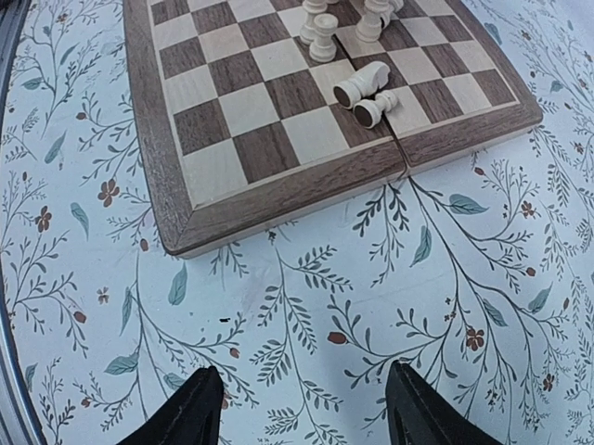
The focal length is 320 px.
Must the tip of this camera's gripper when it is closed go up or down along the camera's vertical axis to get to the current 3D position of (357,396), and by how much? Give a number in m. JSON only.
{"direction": "down", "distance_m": 0.053}

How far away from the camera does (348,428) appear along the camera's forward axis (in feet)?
0.53

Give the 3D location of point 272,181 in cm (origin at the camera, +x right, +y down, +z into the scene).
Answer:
(-1.4, -2.1, 16.8)

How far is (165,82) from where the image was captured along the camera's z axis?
0.594ft

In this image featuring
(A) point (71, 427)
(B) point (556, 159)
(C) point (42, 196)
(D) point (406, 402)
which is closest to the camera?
(D) point (406, 402)

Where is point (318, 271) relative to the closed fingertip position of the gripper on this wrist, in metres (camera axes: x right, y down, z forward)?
(0.011, -0.023, 0.090)

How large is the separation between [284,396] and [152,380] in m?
0.08

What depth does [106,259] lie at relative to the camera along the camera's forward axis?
0.589 feet

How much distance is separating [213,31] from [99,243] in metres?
0.17

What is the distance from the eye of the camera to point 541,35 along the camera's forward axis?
0.807ft

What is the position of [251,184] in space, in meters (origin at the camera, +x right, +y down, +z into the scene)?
(-0.025, -0.019, 0.167)

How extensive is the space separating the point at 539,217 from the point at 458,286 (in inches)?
3.76

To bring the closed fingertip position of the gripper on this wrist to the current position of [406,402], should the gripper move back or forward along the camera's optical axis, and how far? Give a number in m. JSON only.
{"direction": "back", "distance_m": 0.019}

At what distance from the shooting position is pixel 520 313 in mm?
180

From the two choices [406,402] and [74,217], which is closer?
[406,402]

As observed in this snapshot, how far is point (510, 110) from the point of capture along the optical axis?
0.19 m

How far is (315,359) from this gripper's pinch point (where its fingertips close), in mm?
84

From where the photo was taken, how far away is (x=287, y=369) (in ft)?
0.56

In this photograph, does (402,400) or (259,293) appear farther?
(259,293)

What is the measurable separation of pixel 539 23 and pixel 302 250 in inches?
15.41

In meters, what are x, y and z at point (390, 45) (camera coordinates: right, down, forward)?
(0.065, -0.122, 0.192)

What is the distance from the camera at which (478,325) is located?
178mm

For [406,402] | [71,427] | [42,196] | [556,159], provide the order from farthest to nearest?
[556,159] > [42,196] > [71,427] > [406,402]

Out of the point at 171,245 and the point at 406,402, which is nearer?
the point at 406,402

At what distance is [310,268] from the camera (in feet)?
0.60

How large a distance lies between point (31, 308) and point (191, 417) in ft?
0.65

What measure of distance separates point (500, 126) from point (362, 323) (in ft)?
0.53
